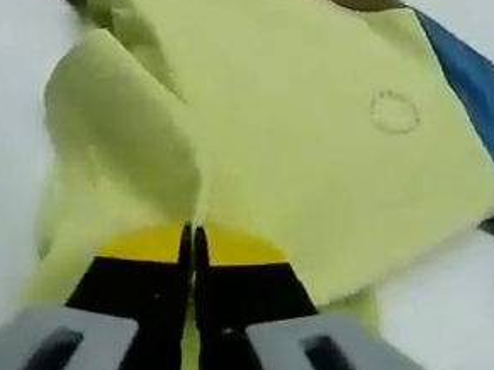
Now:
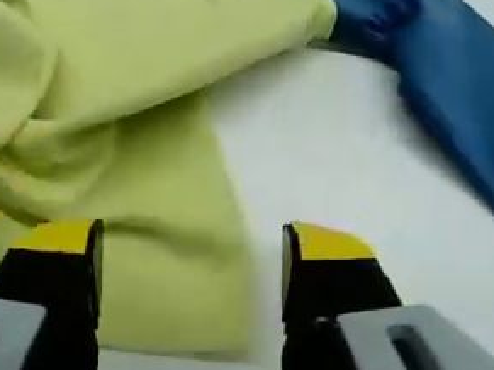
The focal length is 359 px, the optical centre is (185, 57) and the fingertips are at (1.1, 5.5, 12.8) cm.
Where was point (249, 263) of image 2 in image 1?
out of view
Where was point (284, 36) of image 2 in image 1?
[466, 219]
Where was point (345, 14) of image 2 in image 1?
out of view
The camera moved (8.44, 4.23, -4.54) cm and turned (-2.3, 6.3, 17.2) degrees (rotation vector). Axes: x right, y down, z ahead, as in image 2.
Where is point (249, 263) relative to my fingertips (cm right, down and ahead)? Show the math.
In image 1: out of view, so can't triangulate
Depth ≈ 12.1 cm
Right of the camera ≈ 2.5 cm
Down from the camera ≈ 7.9 cm
From the fingertips = (right, down, depth) - fingertips = (2.5, 7.9, 12.1) - (1.1, 5.5, 12.8) = (1.4, 2.4, -0.7) cm
Between the fingers? no
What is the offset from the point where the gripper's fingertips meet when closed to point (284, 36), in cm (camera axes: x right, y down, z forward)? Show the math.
In image 1: (466, 219)
Lens distortion: too large to triangulate
Depth ≈ 17.7 cm
Right of the camera = (x - centre x) · depth / focal length = (284 - 185) · 17.7 / 359 = 4.9 cm
Down from the camera = (y - centre y) · depth / focal length = (36 - 57) · 17.7 / 359 = -1.0 cm
From the fingertips = (right, down, depth) - fingertips = (4.9, -1.0, 17.7) - (1.1, 5.5, 12.8) = (3.8, -6.5, 4.9) cm
Between the fingers? no
